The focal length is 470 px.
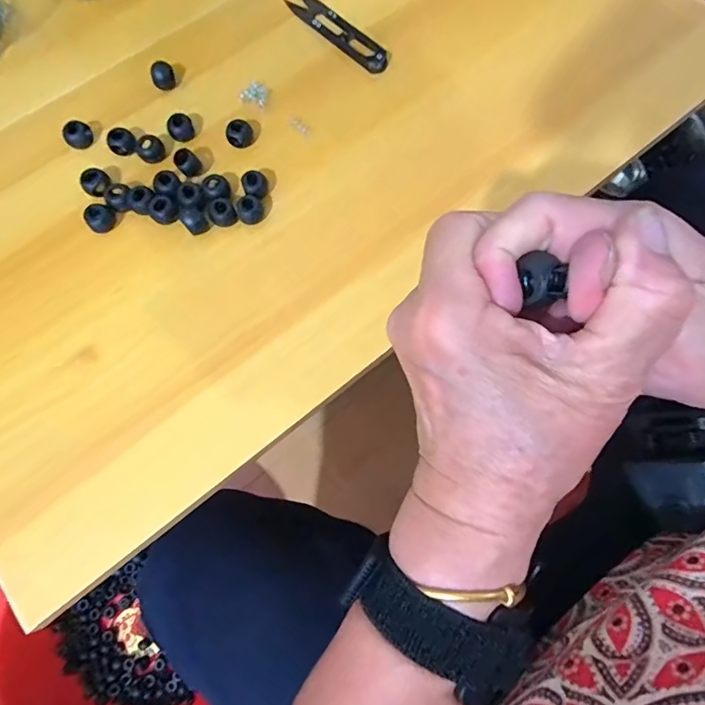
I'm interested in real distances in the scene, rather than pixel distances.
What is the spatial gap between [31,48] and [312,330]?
0.992 feet

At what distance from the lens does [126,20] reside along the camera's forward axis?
357 mm

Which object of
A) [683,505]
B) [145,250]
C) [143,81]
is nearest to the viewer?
[683,505]

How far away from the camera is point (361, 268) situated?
0.29m

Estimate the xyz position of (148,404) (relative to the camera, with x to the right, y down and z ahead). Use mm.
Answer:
(-118, 30, 272)

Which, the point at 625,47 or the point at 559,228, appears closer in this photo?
the point at 559,228

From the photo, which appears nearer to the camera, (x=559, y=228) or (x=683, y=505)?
(x=559, y=228)

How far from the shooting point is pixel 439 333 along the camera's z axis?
0.14m

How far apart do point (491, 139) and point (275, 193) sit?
148 mm

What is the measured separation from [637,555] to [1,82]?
19.33 inches

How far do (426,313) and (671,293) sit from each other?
6.4cm

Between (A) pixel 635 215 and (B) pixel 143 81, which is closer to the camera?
(A) pixel 635 215

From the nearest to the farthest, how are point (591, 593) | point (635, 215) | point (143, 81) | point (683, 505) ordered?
point (635, 215) → point (683, 505) → point (591, 593) → point (143, 81)

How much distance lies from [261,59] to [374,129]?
10.3cm

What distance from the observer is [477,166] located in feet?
1.01

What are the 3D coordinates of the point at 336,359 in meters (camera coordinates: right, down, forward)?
(-0.010, 0.004, 0.278)

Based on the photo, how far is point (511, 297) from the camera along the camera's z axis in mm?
144

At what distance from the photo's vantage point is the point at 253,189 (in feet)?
0.97

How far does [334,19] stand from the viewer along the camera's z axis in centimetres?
34.7

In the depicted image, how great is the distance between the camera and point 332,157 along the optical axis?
311mm

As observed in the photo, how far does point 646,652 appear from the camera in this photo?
0.479 ft

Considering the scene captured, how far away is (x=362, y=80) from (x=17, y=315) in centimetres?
27.5

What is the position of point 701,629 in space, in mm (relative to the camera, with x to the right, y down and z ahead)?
(107, 85, 144)
